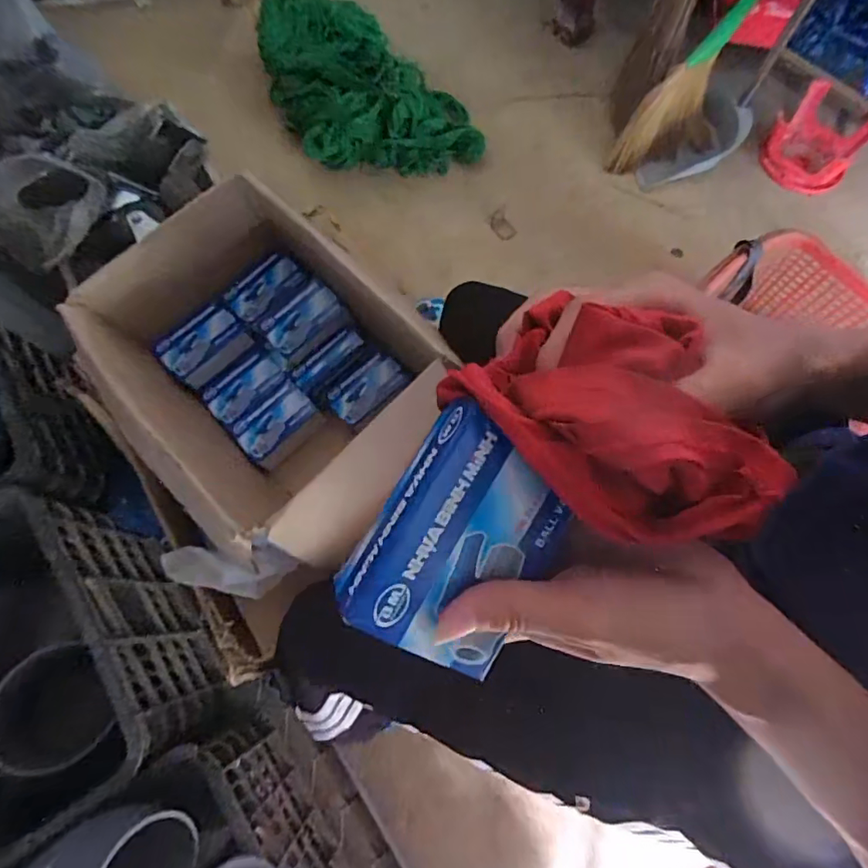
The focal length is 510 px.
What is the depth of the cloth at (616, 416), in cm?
19.7
